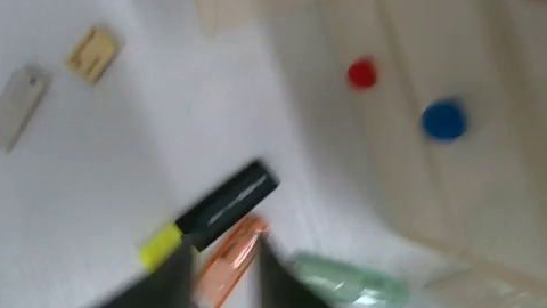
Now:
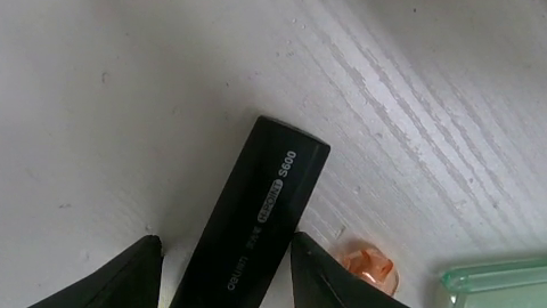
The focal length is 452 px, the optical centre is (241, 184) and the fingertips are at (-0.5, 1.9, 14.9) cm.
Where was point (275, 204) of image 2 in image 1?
[248, 194]
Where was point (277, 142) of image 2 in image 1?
[258, 170]
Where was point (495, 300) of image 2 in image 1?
[318, 273]
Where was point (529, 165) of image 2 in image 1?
[346, 221]
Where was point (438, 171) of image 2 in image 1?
[309, 208]
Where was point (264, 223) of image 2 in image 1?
[241, 200]
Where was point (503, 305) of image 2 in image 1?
[321, 277]
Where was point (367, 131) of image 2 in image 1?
[288, 180]
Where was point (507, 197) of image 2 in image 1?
[334, 232]
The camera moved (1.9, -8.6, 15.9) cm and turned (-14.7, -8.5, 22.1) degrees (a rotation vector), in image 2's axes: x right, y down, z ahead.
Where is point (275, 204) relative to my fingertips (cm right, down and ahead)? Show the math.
Match in image 1: (248, 194)
Lens distortion: small
With the camera's turn undone = (248, 194) rotated by (14.7, 8.5, -22.1) degrees = (296, 61)
Parallax in y = 61 - 204 = -143 px
Pixels from centre = 61 - 184 = -123 px
Depth = (focal length × move down - pixels from centre × move ahead) / parallax = (452 × (-8.6) - (-123) × 15.9) / (-143) = (-3887.2 - (-1955.7)) / (-143) = -1931.5 / (-143) = 13.5 cm
Right of the camera = (x - centre x) × depth / focal length = (275 - 241) × 13.5 / 452 = 1.0 cm
Down from the camera = (y - centre y) × depth / focal length = (204 - 184) × 13.5 / 452 = 0.6 cm
From the fingertips = (right, down, depth) - fingertips = (1.0, 0.6, 13.5) - (-0.5, 1.9, 14.9) = (1.5, -1.3, -1.4) cm
Between the fingers? no
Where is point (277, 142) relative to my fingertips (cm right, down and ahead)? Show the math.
Match in image 1: (258, 170)
Lens distortion: small
With the camera's turn undone = (258, 170) rotated by (14.7, 8.5, -22.1) degrees = (297, 33)
Parallax in y = 33 - 142 = -109 px
Pixels from centre = 33 - 184 = -151 px
Depth = (focal length × move down - pixels from centre × move ahead) / parallax = (452 × (-8.6) - (-151) × 15.9) / (-109) = (-3887.2 - (-2400.9)) / (-109) = -1486.3 / (-109) = 13.6 cm
Right of the camera = (x - centre x) × depth / focal length = (277 - 241) × 13.6 / 452 = 1.1 cm
Down from the camera = (y - centre y) × depth / focal length = (142 - 184) × 13.6 / 452 = -1.3 cm
From the fingertips = (right, down, depth) - fingertips = (1.1, -1.3, 13.6) - (-0.5, 1.9, 14.9) = (1.6, -3.2, -1.3) cm
Between the fingers? no
